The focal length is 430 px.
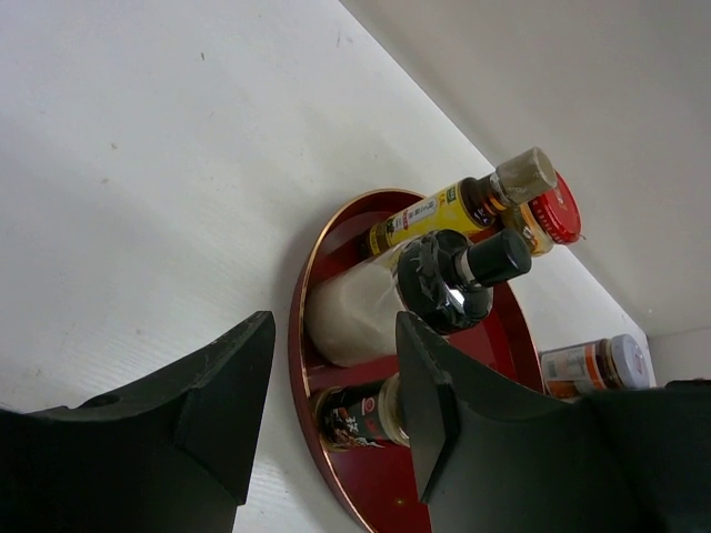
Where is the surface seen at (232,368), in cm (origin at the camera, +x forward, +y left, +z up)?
(10.2, 2.7, -2.3)

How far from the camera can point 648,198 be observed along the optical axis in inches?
24.24

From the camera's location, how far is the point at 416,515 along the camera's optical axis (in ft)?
0.987

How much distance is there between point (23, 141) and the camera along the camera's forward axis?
0.219 meters

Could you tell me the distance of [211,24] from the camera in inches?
13.14

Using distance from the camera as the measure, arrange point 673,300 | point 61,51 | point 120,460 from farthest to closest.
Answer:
1. point 673,300
2. point 61,51
3. point 120,460

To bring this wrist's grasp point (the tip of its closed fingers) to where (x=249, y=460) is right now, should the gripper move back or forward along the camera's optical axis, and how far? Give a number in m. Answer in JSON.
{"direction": "back", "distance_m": 0.031}

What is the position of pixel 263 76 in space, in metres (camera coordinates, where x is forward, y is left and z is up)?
(0.355, 0.069, 0.162)

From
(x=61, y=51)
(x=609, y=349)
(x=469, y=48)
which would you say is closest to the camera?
(x=61, y=51)

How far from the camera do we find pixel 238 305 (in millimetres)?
269

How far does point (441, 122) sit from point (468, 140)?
0.195 feet

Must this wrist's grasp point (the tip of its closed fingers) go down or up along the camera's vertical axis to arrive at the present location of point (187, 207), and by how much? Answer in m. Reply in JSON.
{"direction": "up", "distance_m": 0.057}

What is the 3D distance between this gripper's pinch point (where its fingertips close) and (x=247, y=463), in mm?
53

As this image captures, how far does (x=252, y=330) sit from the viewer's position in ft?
0.404

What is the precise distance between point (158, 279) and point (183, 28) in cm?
19.8

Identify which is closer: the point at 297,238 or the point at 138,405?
the point at 138,405

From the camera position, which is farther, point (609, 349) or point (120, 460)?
point (609, 349)

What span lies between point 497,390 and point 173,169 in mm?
252

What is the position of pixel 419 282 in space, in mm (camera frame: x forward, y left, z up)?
(224, -37, -5)

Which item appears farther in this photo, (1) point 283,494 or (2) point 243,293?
(2) point 243,293

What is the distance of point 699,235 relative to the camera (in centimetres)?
64.7

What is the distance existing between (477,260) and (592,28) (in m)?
0.407

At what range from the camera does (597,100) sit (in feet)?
1.714

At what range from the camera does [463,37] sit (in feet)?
1.644

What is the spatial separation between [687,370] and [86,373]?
3.258 ft

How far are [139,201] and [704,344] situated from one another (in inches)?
39.26

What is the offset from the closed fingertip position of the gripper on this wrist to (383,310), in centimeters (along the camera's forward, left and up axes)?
(10.2, -2.6, -0.5)
